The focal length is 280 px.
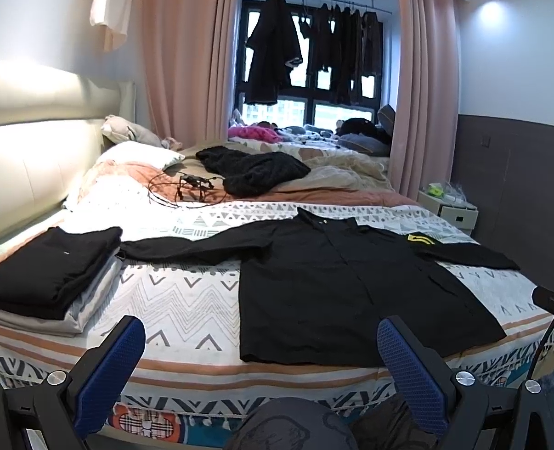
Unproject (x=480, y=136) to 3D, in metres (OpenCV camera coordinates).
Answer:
(1.669, -0.731, 1.773)

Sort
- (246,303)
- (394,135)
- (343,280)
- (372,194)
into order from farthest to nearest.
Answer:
(394,135)
(372,194)
(343,280)
(246,303)

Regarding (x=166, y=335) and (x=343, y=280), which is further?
(x=343, y=280)

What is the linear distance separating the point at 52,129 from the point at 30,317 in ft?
3.41

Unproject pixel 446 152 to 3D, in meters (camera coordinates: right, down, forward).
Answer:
(1.458, -0.628, 2.044)

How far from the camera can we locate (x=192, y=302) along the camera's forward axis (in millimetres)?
509

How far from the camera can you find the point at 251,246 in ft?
2.32

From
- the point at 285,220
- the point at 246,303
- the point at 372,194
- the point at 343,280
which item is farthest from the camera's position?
the point at 372,194

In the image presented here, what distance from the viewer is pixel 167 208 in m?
1.06

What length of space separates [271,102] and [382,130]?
1.01 metres

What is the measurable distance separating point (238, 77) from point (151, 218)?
223.4cm

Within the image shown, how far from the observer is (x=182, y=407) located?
37.0cm

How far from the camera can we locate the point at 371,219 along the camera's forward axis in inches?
45.58

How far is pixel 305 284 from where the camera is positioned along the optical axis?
0.60m

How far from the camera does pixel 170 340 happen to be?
0.39 meters

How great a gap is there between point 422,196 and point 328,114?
1.47 m

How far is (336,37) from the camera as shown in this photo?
6.954 ft

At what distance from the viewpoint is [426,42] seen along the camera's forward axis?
1673 millimetres

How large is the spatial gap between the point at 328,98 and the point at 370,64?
771 millimetres

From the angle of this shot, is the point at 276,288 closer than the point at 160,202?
Yes

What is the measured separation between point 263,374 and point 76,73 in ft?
5.57

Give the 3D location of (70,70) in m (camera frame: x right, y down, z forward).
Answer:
(-1.137, -0.888, 1.078)
